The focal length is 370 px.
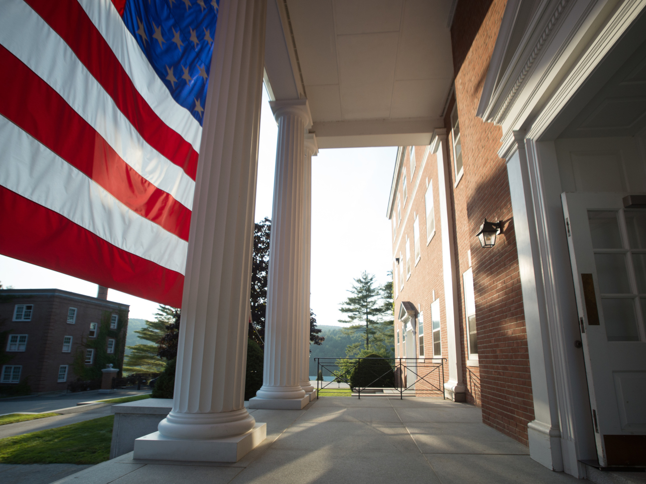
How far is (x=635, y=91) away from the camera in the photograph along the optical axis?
3361 millimetres

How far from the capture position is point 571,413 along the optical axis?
335cm

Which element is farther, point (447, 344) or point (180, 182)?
point (447, 344)

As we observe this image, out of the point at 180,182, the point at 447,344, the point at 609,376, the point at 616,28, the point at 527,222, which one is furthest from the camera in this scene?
the point at 447,344

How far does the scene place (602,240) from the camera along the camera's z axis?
12.2 feet

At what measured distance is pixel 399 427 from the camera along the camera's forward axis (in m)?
5.64

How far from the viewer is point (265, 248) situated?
108 ft

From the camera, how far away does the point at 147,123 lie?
496cm

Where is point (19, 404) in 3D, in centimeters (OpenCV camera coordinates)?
(-2714, 1450, 3406)

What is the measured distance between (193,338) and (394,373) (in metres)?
18.1

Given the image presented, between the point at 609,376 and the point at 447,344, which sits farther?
the point at 447,344

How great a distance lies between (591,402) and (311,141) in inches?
378

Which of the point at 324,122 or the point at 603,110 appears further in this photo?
the point at 324,122

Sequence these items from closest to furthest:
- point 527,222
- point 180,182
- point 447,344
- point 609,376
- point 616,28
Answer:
1. point 616,28
2. point 609,376
3. point 527,222
4. point 180,182
5. point 447,344

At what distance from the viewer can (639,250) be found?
3522 millimetres

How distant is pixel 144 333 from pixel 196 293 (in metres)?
53.9

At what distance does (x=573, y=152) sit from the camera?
3.99 m

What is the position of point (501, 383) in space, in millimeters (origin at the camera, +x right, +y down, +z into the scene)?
(2487, 1964, 5084)

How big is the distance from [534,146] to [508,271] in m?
1.63

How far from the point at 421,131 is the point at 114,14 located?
31.2 feet

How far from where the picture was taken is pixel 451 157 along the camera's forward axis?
10.7m

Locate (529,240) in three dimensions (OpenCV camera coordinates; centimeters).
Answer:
(223, -1, 395)

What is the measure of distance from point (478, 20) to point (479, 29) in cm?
20
